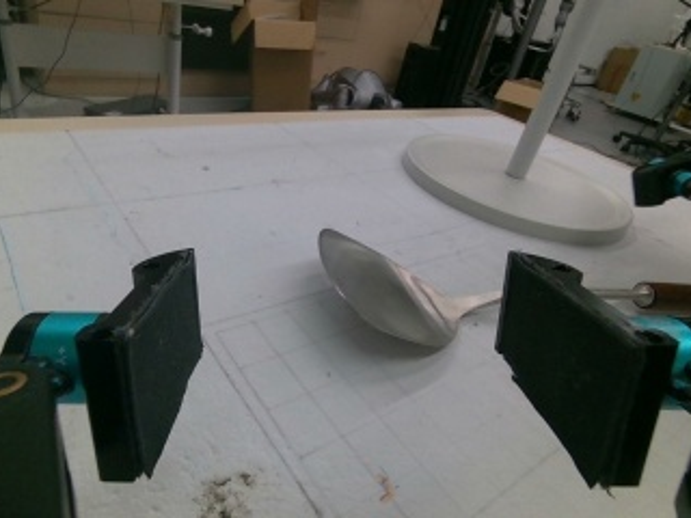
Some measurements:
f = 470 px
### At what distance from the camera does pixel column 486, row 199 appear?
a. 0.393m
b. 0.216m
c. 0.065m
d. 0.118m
a.

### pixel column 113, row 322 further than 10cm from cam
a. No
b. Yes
a.

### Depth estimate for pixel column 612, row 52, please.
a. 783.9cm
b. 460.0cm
b.

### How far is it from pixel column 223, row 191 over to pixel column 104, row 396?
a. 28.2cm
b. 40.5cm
a.

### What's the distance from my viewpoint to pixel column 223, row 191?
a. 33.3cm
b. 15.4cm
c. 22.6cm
a.

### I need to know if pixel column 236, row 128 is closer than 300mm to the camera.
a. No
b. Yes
a.

